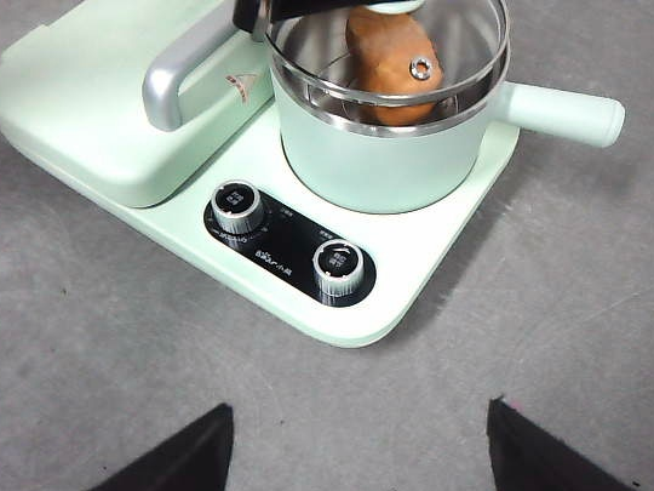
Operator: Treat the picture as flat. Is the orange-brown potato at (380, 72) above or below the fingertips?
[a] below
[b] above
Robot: b
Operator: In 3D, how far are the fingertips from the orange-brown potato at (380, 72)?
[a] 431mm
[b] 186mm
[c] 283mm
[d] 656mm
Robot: c
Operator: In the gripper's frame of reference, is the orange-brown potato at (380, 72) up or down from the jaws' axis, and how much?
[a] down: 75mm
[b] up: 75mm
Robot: b
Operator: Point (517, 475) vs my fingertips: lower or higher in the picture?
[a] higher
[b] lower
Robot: b
